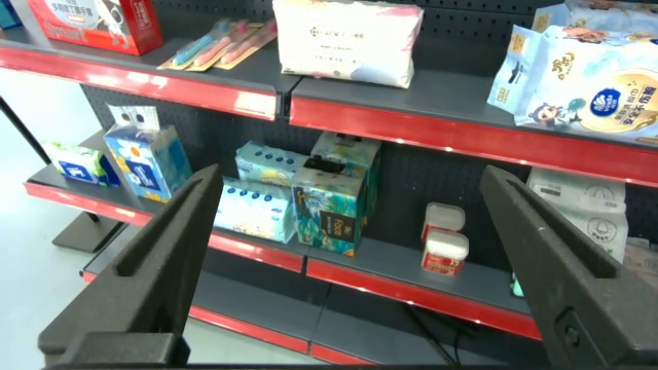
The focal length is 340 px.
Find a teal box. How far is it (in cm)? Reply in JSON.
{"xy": [147, 150], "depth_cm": 71.5}
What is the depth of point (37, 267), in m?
1.165
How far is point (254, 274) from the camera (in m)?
1.065
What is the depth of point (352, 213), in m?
0.645
